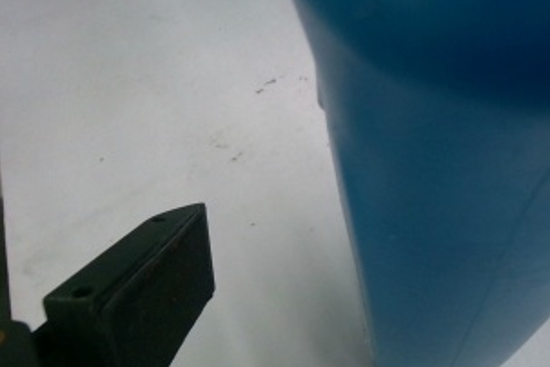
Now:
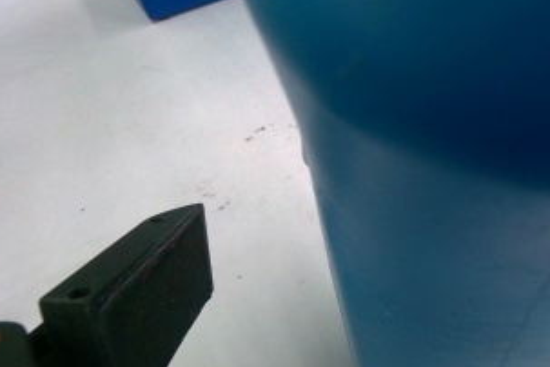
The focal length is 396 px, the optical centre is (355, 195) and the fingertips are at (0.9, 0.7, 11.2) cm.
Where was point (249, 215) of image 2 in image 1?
[261, 166]
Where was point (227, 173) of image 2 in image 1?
[240, 125]
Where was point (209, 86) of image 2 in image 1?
[219, 37]
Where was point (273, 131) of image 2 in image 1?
[283, 84]
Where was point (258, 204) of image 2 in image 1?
[270, 155]
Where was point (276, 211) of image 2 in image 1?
[288, 163]
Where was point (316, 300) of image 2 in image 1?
[326, 246]
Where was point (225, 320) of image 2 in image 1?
[240, 267]
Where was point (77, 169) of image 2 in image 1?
[93, 120]
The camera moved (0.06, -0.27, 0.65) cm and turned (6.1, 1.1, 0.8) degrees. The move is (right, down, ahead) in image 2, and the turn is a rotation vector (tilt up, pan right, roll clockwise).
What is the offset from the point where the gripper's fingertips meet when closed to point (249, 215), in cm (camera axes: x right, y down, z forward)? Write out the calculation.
Same point in image 1: (261, 166)
Lens distortion: small
Without the rotation = (261, 166) rotated by (-6.1, -1.1, -0.8) degrees = (253, 210)
Parallax in y = 210 - 215 = -5 px, too small to triangulate
Depth by eye ≈ 20.9 cm
Right of the camera = (x - centre x) * depth / focal length = (249 - 355) * 20.9 / 396 = -5.6 cm
Down from the camera = (y - centre y) * depth / focal length = (215 - 195) * 20.9 / 396 = 1.1 cm
Offset = (right, down, depth) - fingertips = (-5.6, 1.1, 20.9) - (0.9, 0.7, 11.2) = (-6.5, 0.4, 9.7) cm
If I closed now, would that point be between the fingertips? no
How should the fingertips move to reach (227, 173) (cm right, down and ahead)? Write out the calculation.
Same point in image 1: (240, 125)
Lens distortion: small
Without the rotation = (240, 125) rotated by (-6.1, -1.1, -0.8) degrees = (233, 169)
Parallax in x = 233 - 227 = 6 px, too small to triangulate
Depth by eye ≈ 22.8 cm
Right of the camera = (x - centre x) * depth / focal length = (227 - 355) * 22.8 / 396 = -7.4 cm
Down from the camera = (y - centre y) * depth / focal length = (173 - 195) * 22.8 / 396 = -1.3 cm
Offset = (right, down, depth) - fingertips = (-7.4, -1.3, 22.8) - (0.9, 0.7, 11.2) = (-8.3, -2.0, 11.6) cm
If I closed now, would that point be between the fingertips? no
